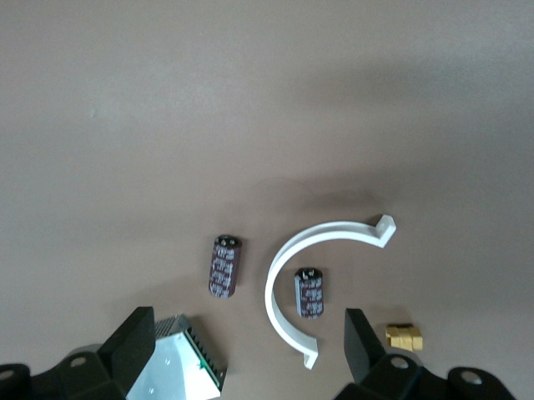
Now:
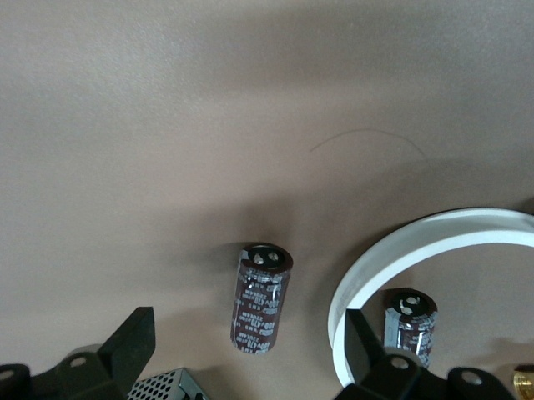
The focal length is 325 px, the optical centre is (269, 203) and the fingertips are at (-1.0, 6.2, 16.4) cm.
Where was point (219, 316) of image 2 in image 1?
[203, 279]
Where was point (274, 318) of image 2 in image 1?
[230, 275]
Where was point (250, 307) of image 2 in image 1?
[217, 268]
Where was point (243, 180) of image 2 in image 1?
[217, 201]
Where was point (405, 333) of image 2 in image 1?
[302, 289]
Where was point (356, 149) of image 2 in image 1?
[276, 187]
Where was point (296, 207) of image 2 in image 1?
[246, 216]
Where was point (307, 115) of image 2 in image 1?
[250, 169]
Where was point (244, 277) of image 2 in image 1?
[215, 251]
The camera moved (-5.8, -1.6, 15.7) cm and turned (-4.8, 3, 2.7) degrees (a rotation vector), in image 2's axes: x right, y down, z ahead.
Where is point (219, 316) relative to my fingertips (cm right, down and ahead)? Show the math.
In image 1: (203, 279)
Lens distortion: small
With the camera's turn undone = (203, 279) rotated by (4.8, -3, -2.7) degrees = (189, 255)
Parallax in y = 255 - 316 = -61 px
Pixels from centre = 255 - 203 = 52 px
Depth = (focal length × move down - pixels from centre × move ahead) / parallax = (325 × (-1.6) - 52 × 15.7) / (-61) = (-520 - 816.4) / (-61) = -1336.4 / (-61) = 21.9 cm
Right of the camera = (x - centre x) × depth / focal length = (219 - 269) × 21.9 / 325 = -3.4 cm
Down from the camera = (y - centre y) × depth / focal length = (316 - 203) × 21.9 / 325 = 7.6 cm
Offset = (right, down, depth) - fingertips = (-3.4, 7.6, 21.9) - (-1.0, 6.2, 16.4) = (-2.4, 1.4, 5.5) cm
Is that point where the fingertips would close? no
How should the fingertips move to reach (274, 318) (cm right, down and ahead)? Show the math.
In image 1: (230, 275)
Lens distortion: small
With the camera's turn undone = (230, 275) rotated by (4.8, -3, -2.7) degrees = (216, 249)
Parallax in y = 249 - 318 = -69 px
Pixels from centre = 249 - 203 = 46 px
Depth = (focal length × move down - pixels from centre × move ahead) / parallax = (325 × (-1.6) - 46 × 15.7) / (-69) = (-520 - 722.2) / (-69) = -1242.2 / (-69) = 18.0 cm
Right of the camera = (x - centre x) × depth / focal length = (274 - 269) × 18.0 / 325 = 0.3 cm
Down from the camera = (y - centre y) × depth / focal length = (318 - 203) × 18.0 / 325 = 6.4 cm
Offset = (right, down, depth) - fingertips = (0.3, 6.4, 18.0) - (-1.0, 6.2, 16.4) = (1.3, 0.2, 1.6) cm
Is that point where the fingertips would close? no
